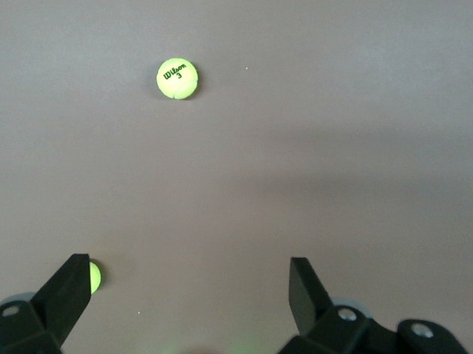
the yellow tennis ball at (x=177, y=78) sideways distance from gripper:
4.7 centimetres left
up-down alignment to the yellow tennis ball at (x=177, y=78), tool frame:
14.1 centimetres up
end effector to the yellow tennis ball at (x=177, y=78) axial:
40.1 centimetres
